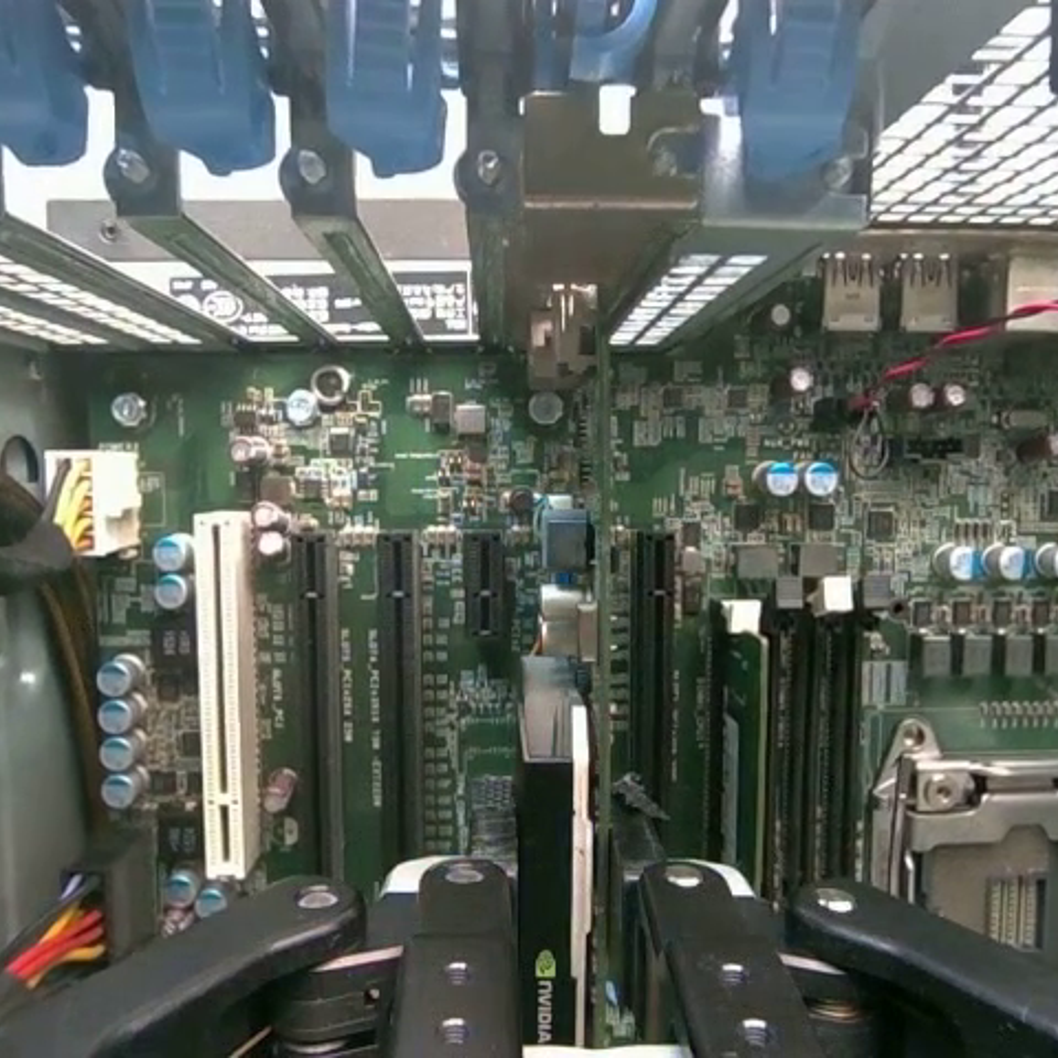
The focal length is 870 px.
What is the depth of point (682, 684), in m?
0.215
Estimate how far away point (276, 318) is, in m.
0.175
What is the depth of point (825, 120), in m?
0.089
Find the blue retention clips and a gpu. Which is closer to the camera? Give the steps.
Blue retention clips: pixel (190, 78), depth ≈ 8.5 cm
Gpu: pixel (558, 860), depth ≈ 12.4 cm
Comparison: 8.5 < 12.4
Closer to the camera: blue retention clips
